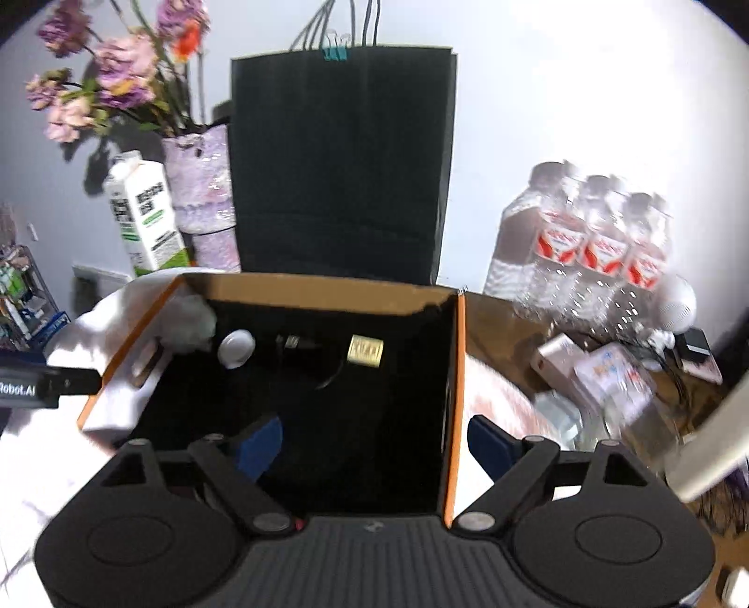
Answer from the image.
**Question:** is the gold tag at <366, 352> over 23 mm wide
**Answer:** yes

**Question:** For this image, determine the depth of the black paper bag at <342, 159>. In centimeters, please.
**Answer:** 32.9 cm

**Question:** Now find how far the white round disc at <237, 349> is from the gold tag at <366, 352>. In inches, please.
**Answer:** 5.4 in

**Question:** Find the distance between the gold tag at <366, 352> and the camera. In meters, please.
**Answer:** 0.338 m

